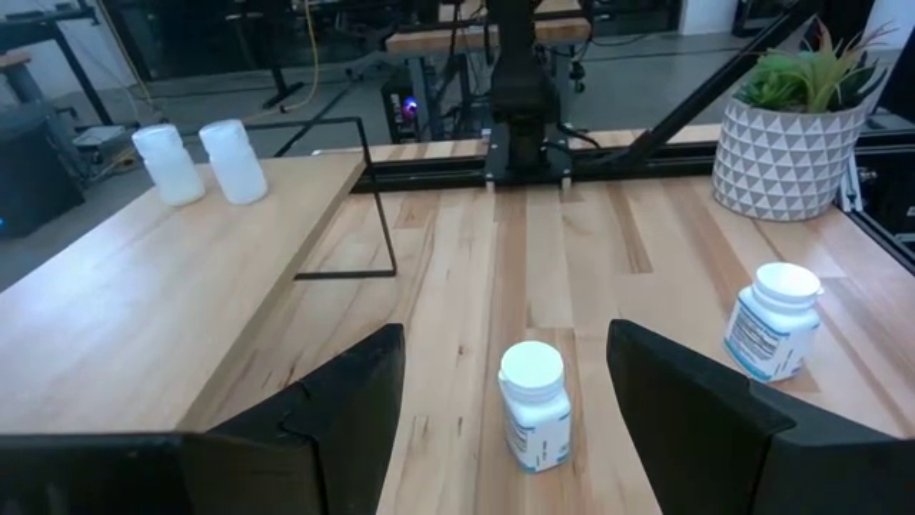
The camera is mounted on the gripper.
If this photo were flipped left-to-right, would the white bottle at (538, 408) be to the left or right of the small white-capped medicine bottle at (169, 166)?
Left
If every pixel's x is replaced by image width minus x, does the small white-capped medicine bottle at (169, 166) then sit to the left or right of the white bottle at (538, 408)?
Right
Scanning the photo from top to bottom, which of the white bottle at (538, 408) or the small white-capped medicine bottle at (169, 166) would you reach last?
The white bottle
